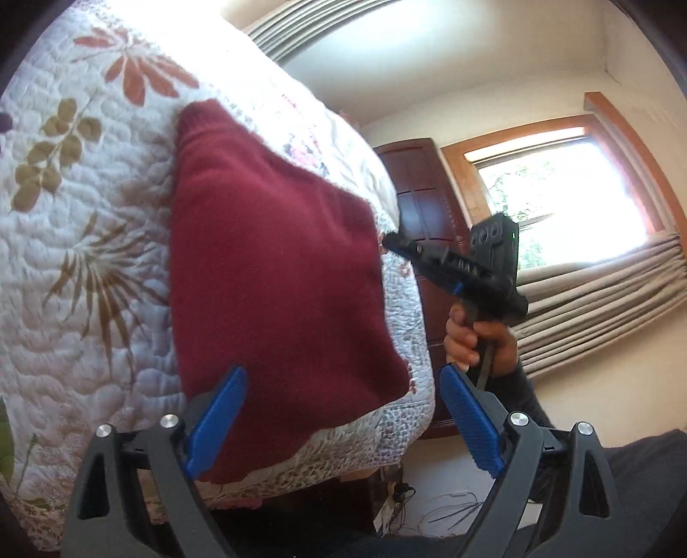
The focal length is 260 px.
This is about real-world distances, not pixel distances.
Straight-line distance, point (171, 339) to point (475, 175): 1.78 meters.
The dark wooden door at (430, 206) appears at a camera distance of 1.43 meters.
Of point (171, 339) and point (427, 268), nearest the camera position is point (171, 339).
The range from the camera to point (493, 135) is 1.39 meters.
From the viewpoint of this photo, point (475, 175) is 1.43 meters away.
The range from the camera to point (539, 306) is 0.99 meters.
